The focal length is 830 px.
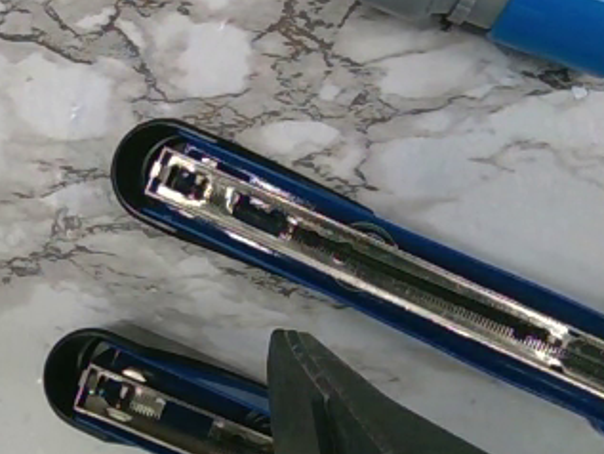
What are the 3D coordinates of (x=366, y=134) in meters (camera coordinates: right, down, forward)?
(0.016, -0.025, 0.229)

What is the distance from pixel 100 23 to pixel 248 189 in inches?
2.75

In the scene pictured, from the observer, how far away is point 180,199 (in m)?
0.205

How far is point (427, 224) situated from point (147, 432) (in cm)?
9.2

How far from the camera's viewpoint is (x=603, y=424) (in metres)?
0.209

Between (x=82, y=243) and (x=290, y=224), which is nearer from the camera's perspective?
(x=290, y=224)

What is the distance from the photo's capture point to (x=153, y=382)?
20.5 centimetres

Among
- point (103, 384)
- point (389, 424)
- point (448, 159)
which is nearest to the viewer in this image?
point (389, 424)

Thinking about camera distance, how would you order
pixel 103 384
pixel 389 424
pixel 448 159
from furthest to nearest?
pixel 448 159 > pixel 103 384 > pixel 389 424

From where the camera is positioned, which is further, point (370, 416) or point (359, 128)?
point (359, 128)

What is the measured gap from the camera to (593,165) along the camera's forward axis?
8.97 inches

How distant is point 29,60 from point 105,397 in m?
0.100

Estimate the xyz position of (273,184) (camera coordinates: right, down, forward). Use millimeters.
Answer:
(-8, -11, 206)

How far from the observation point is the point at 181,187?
0.204 meters

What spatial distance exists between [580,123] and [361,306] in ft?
0.249

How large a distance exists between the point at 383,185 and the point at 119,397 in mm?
90

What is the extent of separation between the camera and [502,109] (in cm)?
22.8

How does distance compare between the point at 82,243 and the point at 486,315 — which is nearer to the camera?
the point at 486,315

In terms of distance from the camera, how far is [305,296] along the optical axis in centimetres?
23.1

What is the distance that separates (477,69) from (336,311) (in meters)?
0.074

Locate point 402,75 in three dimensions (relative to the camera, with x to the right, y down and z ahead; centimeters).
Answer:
(2.6, -4.0, 22.8)

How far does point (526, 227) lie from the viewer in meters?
0.229

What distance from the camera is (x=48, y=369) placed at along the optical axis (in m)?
0.209
